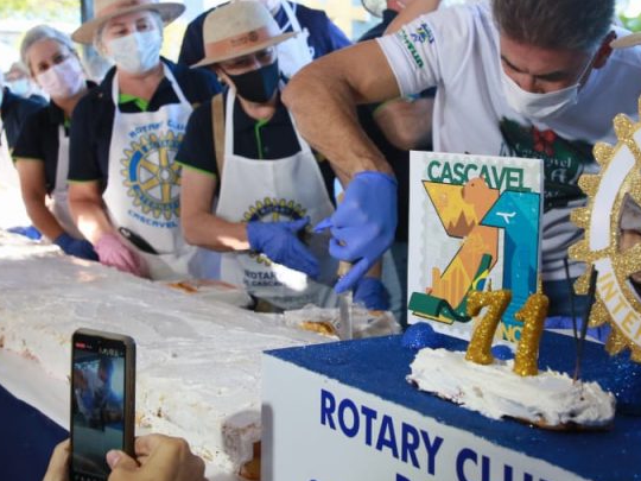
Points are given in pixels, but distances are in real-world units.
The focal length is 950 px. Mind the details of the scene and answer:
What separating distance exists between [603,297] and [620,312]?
0.09 feet

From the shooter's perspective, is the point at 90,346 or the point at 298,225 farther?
the point at 298,225

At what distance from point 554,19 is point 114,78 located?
2.21m

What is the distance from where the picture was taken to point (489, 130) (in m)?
2.18

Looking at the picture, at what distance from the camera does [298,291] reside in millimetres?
2718

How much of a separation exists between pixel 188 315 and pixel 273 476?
773 mm

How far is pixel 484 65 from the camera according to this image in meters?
2.22

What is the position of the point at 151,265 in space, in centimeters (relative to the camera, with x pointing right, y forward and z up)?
(-62, 354, -9)

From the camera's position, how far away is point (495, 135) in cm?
218

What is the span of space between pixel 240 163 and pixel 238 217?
0.17m

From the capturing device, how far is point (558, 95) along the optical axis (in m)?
2.03

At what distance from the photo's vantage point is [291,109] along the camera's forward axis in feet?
7.50

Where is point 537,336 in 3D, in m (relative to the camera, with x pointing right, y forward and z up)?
(0.24, 1.06, -0.11)

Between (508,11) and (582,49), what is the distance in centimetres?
18

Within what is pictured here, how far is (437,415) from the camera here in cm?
101

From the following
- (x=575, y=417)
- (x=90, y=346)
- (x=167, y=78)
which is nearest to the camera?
(x=575, y=417)

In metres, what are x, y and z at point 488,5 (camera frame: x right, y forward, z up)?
(0.42, 2.33, 0.58)

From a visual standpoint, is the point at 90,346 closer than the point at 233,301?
Yes

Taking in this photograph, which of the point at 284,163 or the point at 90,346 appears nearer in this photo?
the point at 90,346

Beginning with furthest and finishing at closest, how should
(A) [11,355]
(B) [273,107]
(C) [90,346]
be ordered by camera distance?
(B) [273,107] > (A) [11,355] > (C) [90,346]

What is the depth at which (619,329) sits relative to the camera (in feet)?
3.50

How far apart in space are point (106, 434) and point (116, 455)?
5 cm

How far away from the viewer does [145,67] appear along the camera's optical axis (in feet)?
11.6
